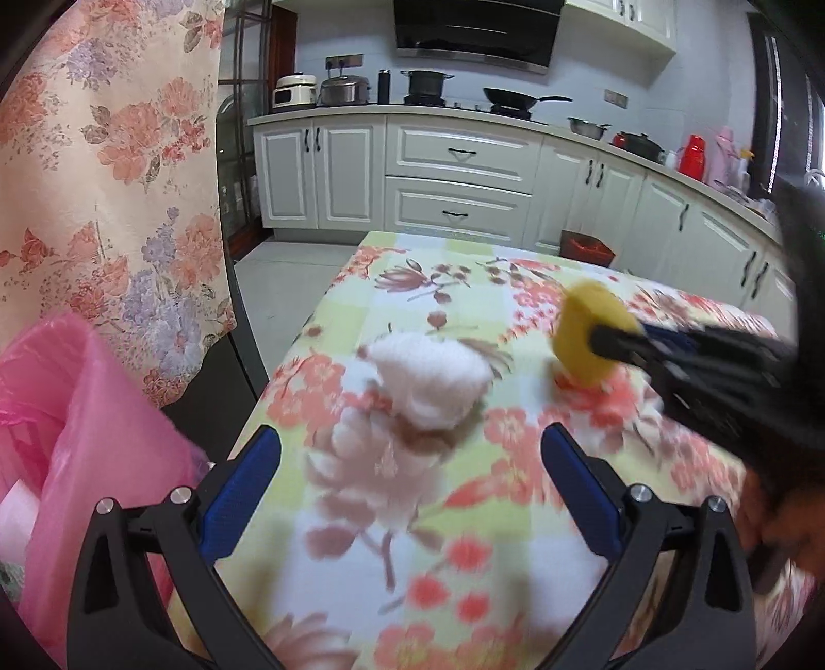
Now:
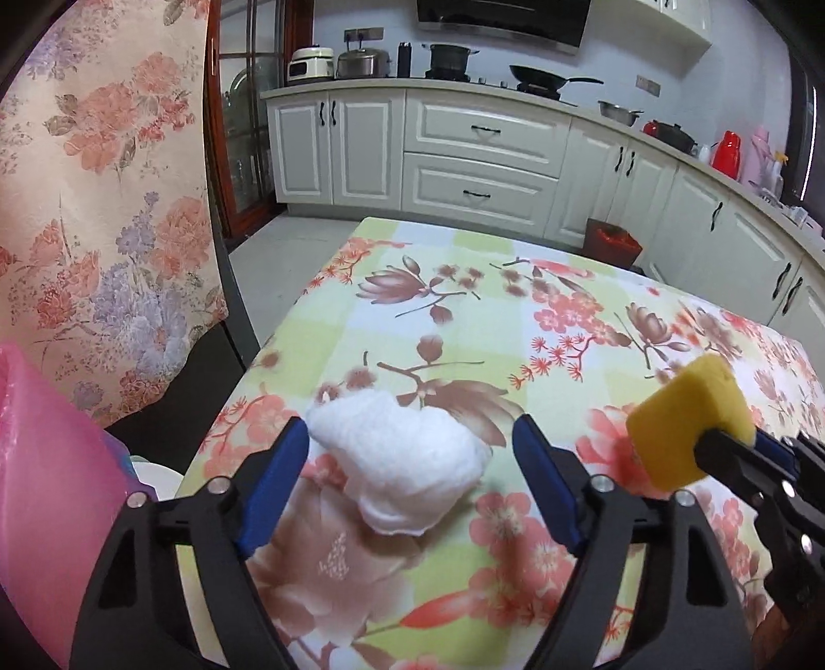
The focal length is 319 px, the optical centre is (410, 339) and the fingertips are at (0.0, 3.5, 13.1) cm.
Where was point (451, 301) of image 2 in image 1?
[448, 289]
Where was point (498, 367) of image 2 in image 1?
[489, 329]
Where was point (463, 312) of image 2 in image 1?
[459, 295]
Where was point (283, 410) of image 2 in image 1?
[331, 364]
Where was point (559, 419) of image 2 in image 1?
[539, 363]
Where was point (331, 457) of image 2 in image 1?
[374, 391]
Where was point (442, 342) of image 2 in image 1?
[446, 315]
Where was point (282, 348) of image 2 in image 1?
[322, 323]
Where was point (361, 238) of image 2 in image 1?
[370, 247]
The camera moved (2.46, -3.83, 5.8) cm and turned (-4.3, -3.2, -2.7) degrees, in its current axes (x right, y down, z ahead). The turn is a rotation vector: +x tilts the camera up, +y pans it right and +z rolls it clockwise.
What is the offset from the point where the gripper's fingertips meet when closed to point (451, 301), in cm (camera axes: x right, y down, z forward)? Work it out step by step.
Same point in image 1: (448, 289)
Lens distortion: small
Corrected for the turn = (448, 289) rotated by (4.3, 3.2, 2.7) degrees = (470, 266)
Parallax in y = 266 - 301 = -35 px
Pixels from centre = 266 - 339 = -73 px
Depth = (focal length × move down - pixels from centre × move ahead) / parallax = (319 × (-3.83) - (-73) × 5.8) / (-35) = (-1221.77 - (-423.4)) / (-35) = -798.37 / (-35) = 22.8 cm
Right of the camera = (x - centre x) × depth / focal length = (451 - 410) × 22.8 / 319 = 2.9 cm
Down from the camera = (y - centre y) × depth / focal length = (301 - 339) × 22.8 / 319 = -2.7 cm
Offset = (right, down, depth) - fingertips = (2.9, -2.7, 22.8) - (0.0, 3.5, 13.1) = (2.9, -6.2, 9.7) cm
Would the fingertips close on that exact spot? no
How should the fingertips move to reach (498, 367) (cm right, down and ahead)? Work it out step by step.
Same point in image 1: (489, 329)
Lens distortion: small
Corrected for the turn = (489, 329) rotated by (4.3, 3.2, 2.7) degrees = (510, 309)
Parallax in y = 309 - 367 = -58 px
Pixels from centre = 309 - 339 = -30 px
Depth = (focal length × move down - pixels from centre × move ahead) / parallax = (319 × (-3.83) - (-30) × 5.8) / (-58) = (-1221.77 - (-174)) / (-58) = -1047.77 / (-58) = 18.1 cm
Right of the camera = (x - centre x) × depth / focal length = (498 - 410) × 18.1 / 319 = 5.0 cm
Down from the camera = (y - centre y) × depth / focal length = (367 - 339) × 18.1 / 319 = 1.6 cm
Offset = (right, down, depth) - fingertips = (5.0, 1.6, 18.1) - (0.0, 3.5, 13.1) = (5.0, -1.9, 5.0) cm
Would the fingertips close on that exact spot? no
